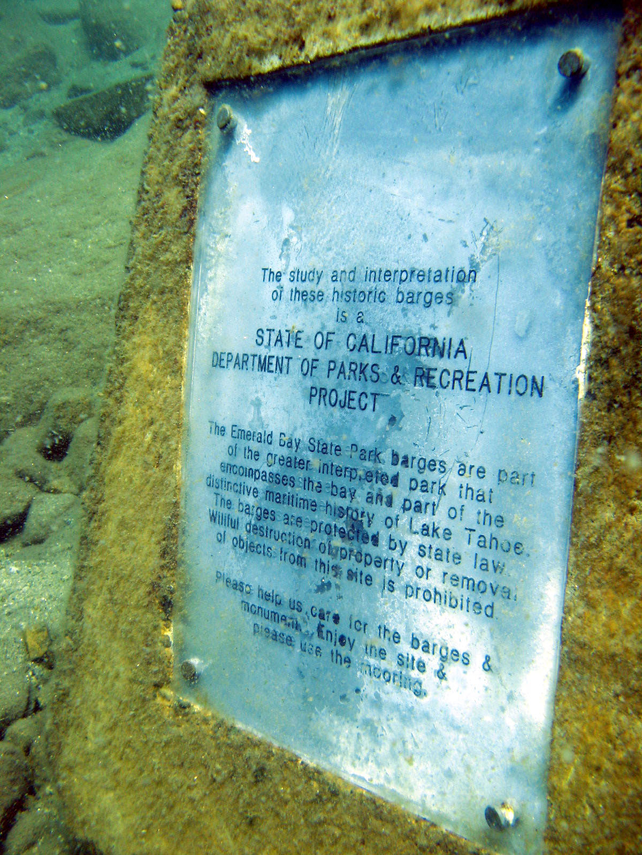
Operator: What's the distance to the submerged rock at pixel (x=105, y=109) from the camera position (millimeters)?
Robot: 2043
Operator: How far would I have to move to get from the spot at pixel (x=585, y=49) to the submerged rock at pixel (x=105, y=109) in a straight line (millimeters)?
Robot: 1926
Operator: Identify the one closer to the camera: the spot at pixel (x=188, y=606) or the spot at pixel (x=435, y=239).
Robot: spot at pixel (x=435, y=239)
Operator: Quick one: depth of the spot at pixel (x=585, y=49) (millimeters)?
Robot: 613
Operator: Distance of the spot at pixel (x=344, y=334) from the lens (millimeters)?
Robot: 695
